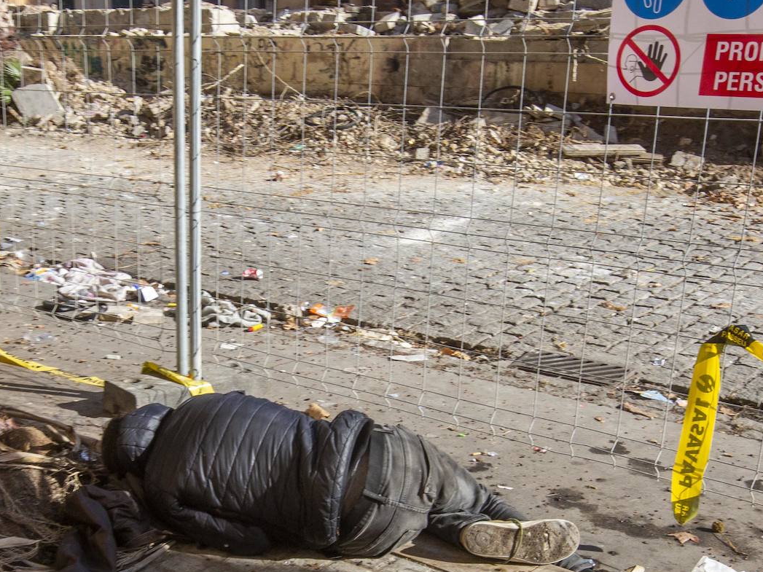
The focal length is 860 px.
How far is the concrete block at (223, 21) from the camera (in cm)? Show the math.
Endpoints: (202, 26), (240, 26)
Real span ≈ 23.1 cm
Span in the image = 240 - 202 = 38 px
Depth = focal length * real span / span in the image = 860 * 23.1 / 38 = 522.8 cm
